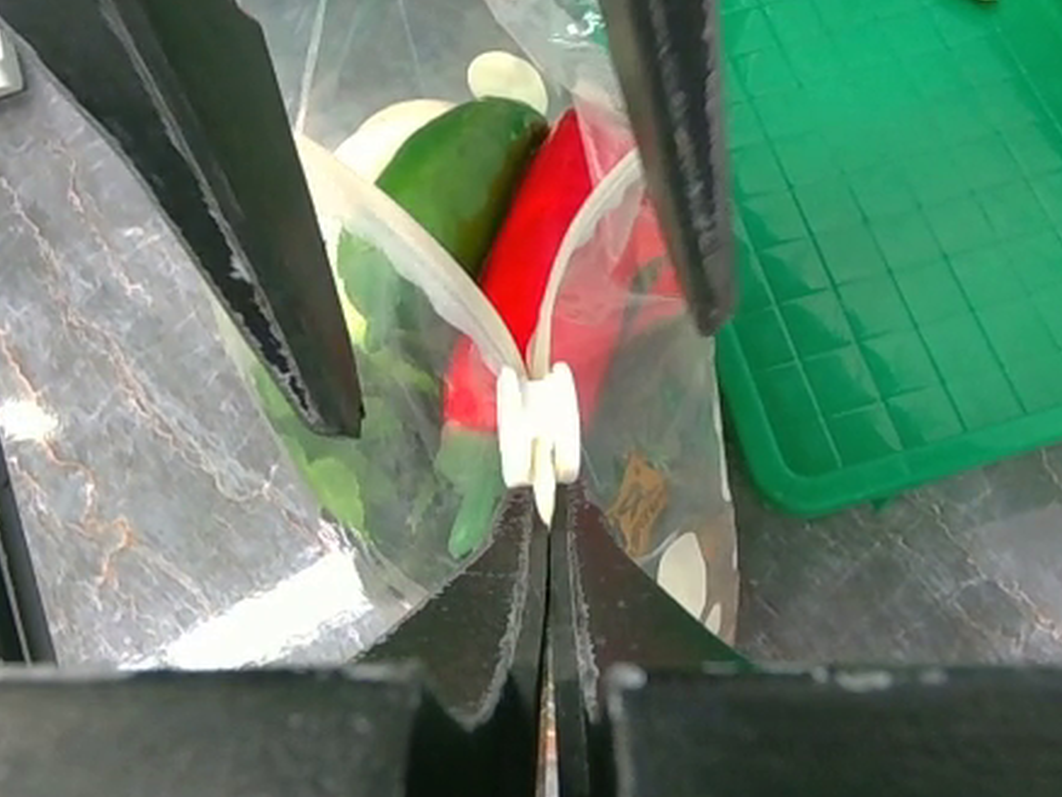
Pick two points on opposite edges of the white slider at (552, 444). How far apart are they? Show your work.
Physical size ≈ 1.1 cm
Edges: (501, 448), (581, 442)
Size in the image = √((581 - 501)² + (448 - 442)²) = 80 px
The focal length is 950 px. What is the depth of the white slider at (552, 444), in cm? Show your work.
Depth = focal length · physical size / size in the image = 950 · 1.1 / 80 = 13.1 cm
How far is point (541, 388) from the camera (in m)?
0.132
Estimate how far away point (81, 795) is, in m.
0.032
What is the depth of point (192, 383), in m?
0.421
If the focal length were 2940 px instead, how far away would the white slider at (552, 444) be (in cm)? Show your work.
Depth = focal length · physical size / size in the image = 2940 · 1.1 / 80 = 40.4 cm
